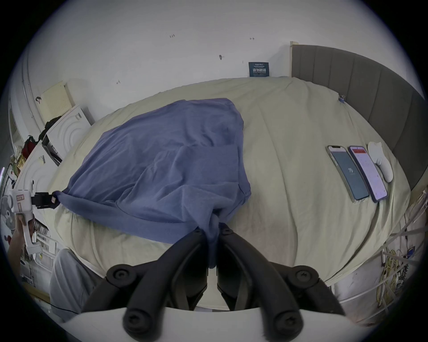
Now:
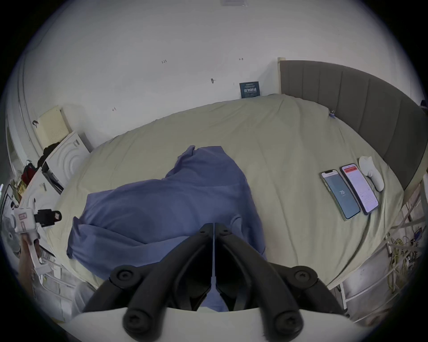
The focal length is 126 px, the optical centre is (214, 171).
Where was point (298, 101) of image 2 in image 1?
[308, 84]
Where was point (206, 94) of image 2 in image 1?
[213, 70]
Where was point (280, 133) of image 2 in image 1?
[285, 105]
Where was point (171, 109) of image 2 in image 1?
[176, 83]
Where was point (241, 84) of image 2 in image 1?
[250, 63]
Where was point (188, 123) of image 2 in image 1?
[191, 93]
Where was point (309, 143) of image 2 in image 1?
[316, 118]
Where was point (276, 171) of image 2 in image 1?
[278, 136]
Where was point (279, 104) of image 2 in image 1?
[287, 83]
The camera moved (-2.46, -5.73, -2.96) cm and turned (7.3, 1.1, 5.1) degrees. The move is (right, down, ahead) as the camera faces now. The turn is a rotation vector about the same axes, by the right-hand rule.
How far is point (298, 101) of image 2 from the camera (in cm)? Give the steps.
In image 1: (308, 84)
Lens distortion: too large to triangulate
Depth by eye ≈ 57.0 cm
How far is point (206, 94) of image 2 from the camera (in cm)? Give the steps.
In image 1: (213, 70)
Lens distortion: too large to triangulate
Depth by eye ≈ 94.0 cm
